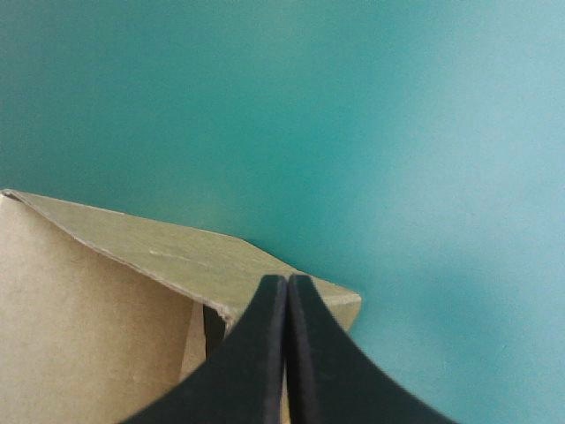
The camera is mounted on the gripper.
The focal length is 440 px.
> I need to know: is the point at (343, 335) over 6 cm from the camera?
Yep
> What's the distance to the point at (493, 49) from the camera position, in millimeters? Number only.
283
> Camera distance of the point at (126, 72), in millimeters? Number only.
397
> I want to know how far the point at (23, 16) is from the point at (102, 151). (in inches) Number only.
7.8
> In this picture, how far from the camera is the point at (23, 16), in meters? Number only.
0.463
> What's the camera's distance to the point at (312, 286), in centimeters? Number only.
11.2
